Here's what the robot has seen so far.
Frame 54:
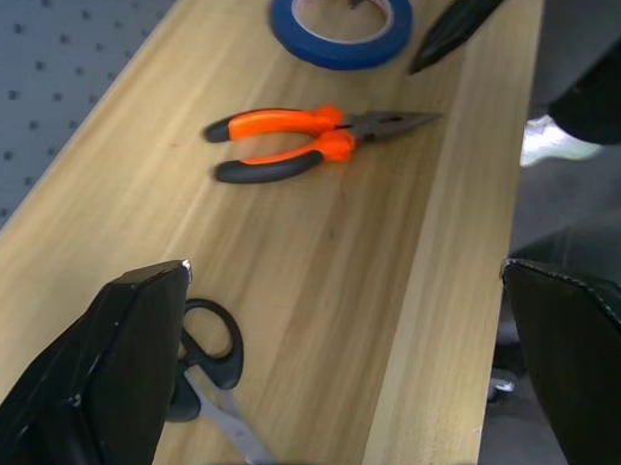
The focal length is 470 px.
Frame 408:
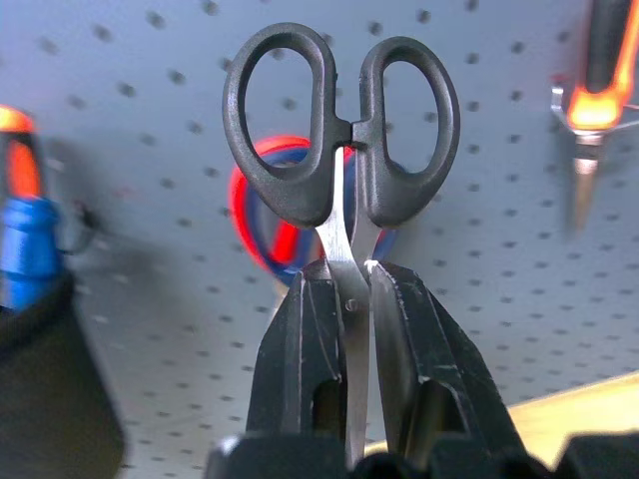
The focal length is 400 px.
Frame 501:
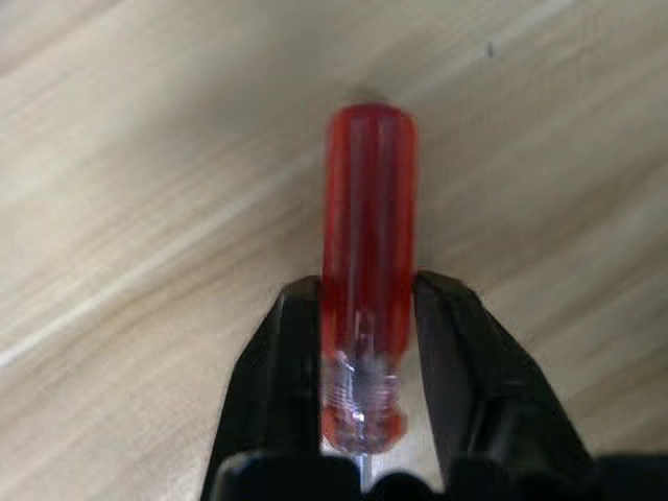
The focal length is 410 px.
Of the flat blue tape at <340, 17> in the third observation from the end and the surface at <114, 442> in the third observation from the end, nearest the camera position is the surface at <114, 442> in the third observation from the end.
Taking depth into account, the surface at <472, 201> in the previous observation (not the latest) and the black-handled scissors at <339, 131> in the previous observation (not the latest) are 16.2 centimeters apart.
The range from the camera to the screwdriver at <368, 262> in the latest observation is 9.5 centimeters.
